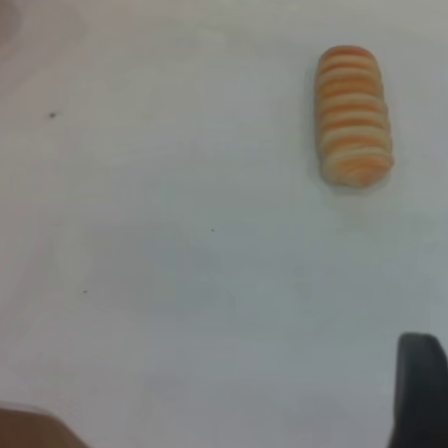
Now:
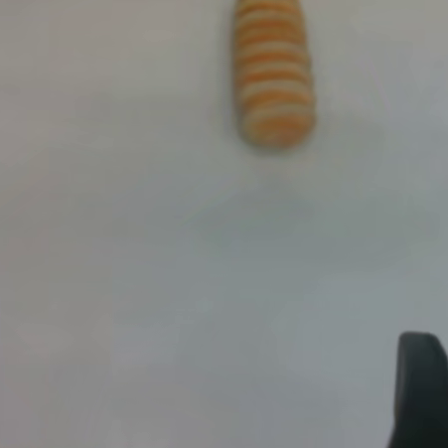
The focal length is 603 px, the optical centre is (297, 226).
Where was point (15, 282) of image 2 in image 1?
[116, 298]
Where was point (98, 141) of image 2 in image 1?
[194, 179]
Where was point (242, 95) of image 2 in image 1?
[323, 140]
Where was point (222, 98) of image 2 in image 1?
[304, 145]
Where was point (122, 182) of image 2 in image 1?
[213, 214]
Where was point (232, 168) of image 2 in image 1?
[312, 205]
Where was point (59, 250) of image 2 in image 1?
[155, 272]
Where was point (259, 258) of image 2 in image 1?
[336, 288]
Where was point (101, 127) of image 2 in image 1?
[197, 167]
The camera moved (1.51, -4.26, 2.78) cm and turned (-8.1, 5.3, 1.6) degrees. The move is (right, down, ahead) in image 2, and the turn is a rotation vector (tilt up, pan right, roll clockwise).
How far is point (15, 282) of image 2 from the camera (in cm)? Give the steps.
In image 1: (116, 298)
Lens distortion: small
Corrected for the turn = (116, 298) rotated by (8.1, -5.3, -1.6) degrees = (56, 219)
Shift in y = 219 − 282 = -63 px
Pixels from centre = 219 − 226 = -7 px
Depth = (focal length × move down − pixels from centre × move ahead) ÷ shift = (603 × (-4.26) − (-7) × 2.78) ÷ (-63) = (-2568.78 − (-19.46)) ÷ (-63) = -2549.32 ÷ (-63) = 40.5 cm
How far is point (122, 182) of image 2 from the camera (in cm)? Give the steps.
In image 1: (213, 214)
Lens distortion: small
Corrected for the turn = (213, 214) rotated by (8.1, -5.3, -1.6) degrees = (152, 130)
Shift in y = 130 − 182 = -52 px
Pixels from centre = 130 − 226 = -96 px
Depth = (focal length × move down − pixels from centre × move ahead) ÷ shift = (603 × (-4.26) − (-96) × 2.78) ÷ (-52) = (-2568.78 − (-266.88)) ÷ (-52) = -2301.9 ÷ (-52) = 44.3 cm
